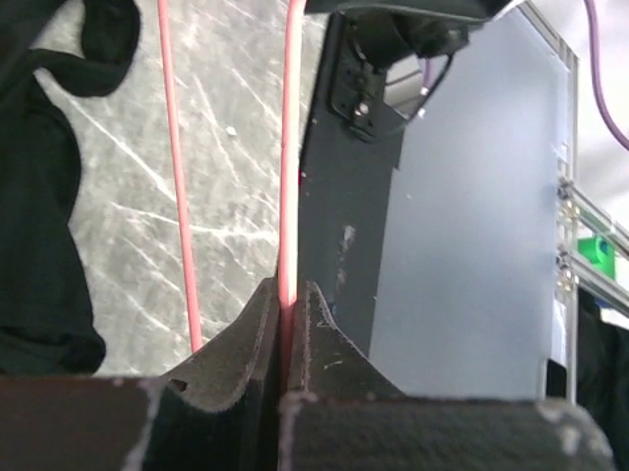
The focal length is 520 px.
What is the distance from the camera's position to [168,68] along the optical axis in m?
0.397

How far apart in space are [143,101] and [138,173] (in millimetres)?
57

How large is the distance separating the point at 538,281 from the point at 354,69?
1.439ft

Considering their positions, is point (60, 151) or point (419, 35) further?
point (419, 35)

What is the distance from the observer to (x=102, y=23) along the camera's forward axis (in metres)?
0.362

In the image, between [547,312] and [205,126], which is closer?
[205,126]

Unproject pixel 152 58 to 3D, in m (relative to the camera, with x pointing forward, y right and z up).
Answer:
(0.399, -0.125, 0.137)

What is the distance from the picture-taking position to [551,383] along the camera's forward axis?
0.749 metres

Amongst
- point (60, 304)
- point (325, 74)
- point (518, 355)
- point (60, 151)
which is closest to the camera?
point (60, 304)

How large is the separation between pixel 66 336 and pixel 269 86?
0.280m

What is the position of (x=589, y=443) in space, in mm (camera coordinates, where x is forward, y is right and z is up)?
(32, 17, -13)

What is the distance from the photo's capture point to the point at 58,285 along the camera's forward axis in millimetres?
304

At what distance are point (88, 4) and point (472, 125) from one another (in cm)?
49.6

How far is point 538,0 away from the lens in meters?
0.897

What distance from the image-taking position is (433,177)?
0.617m

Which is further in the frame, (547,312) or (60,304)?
(547,312)

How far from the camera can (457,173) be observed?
0.652 meters

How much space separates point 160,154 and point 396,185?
27.2 cm

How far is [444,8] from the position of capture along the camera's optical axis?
188mm

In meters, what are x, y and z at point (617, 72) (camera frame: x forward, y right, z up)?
(1.067, 0.632, 0.341)

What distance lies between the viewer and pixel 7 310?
276 mm

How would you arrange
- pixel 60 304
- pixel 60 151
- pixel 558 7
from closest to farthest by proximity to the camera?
pixel 60 304 < pixel 60 151 < pixel 558 7

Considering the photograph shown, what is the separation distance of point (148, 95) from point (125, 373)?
0.205 meters
